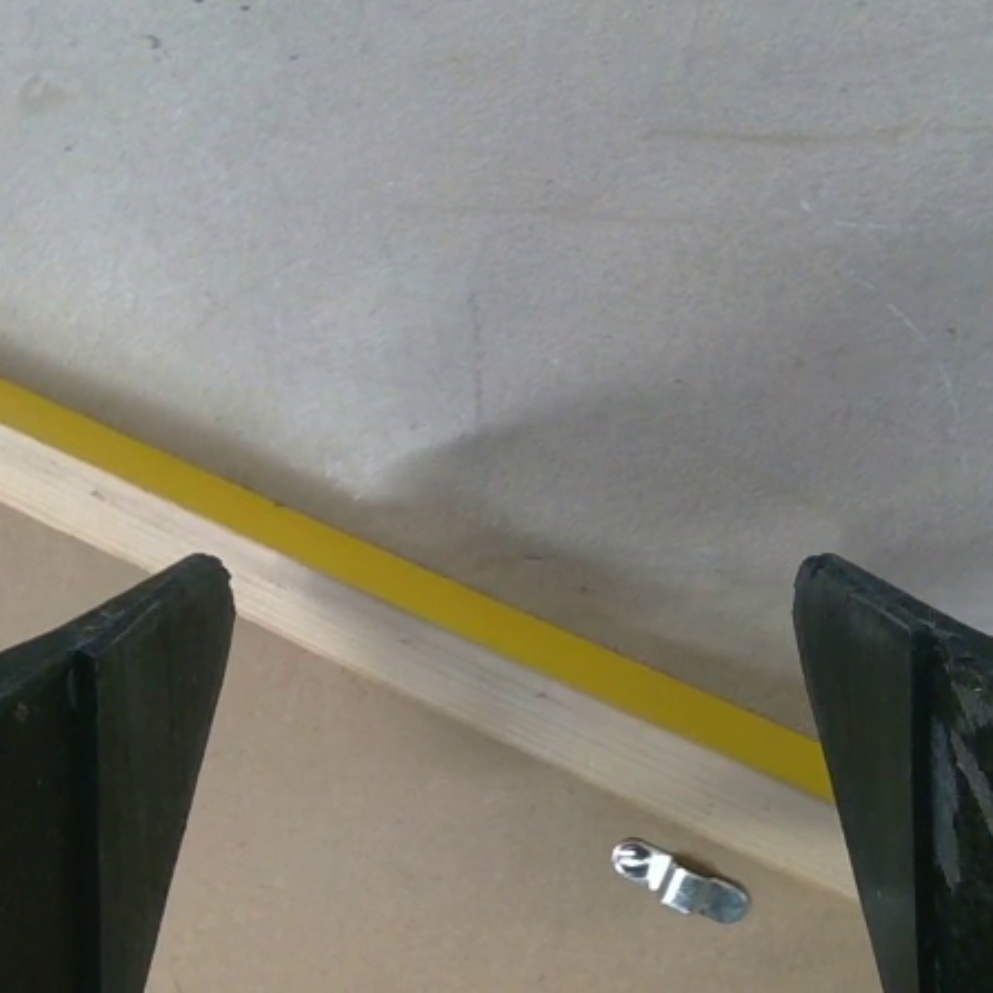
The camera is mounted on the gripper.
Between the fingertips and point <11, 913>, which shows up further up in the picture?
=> In the picture, the fingertips appear further up.
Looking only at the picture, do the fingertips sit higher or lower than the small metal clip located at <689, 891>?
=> The fingertips are higher in the picture.
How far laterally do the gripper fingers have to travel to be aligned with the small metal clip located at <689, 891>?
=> 3.1cm right to line up with the small metal clip located at <689, 891>.
